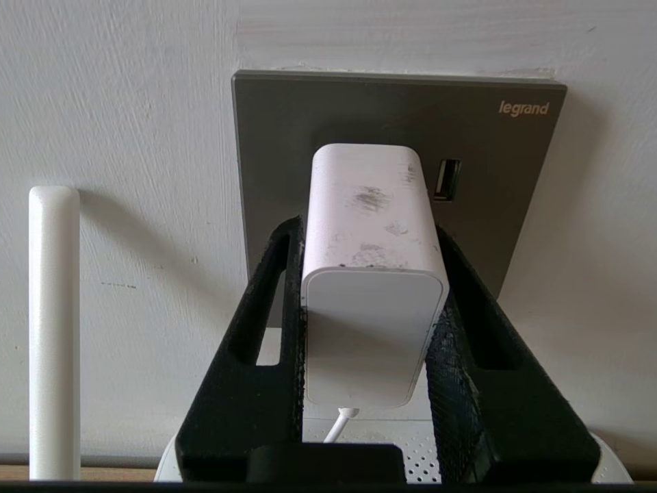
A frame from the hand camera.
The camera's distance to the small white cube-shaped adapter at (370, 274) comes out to 9.0 cm.
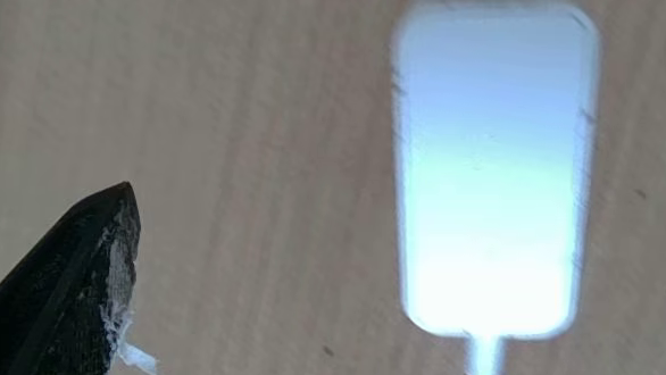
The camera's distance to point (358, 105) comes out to 20.1 cm.
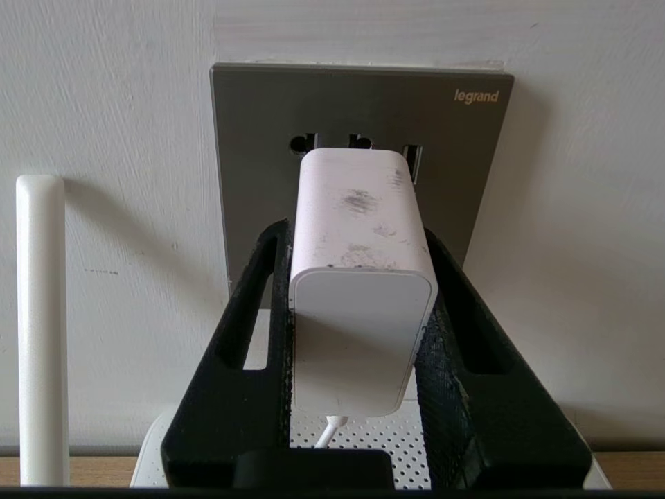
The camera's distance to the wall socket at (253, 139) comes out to 13.6 cm.
